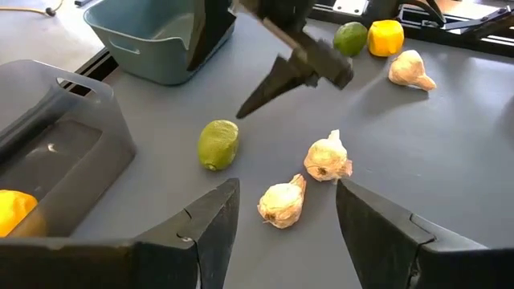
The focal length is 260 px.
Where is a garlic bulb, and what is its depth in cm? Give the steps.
Location: (327, 164)
Endpoints: (306, 167), (346, 151)
Apparent size = √((346 - 306)² + (167 - 151)²) = 43 px
True size ≈ 4.2 cm
Depth = focal length · true size / apparent size = 260 · 4.2 / 43 = 25.4 cm
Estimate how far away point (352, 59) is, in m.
0.393
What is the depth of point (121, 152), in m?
0.269
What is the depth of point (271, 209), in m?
0.226
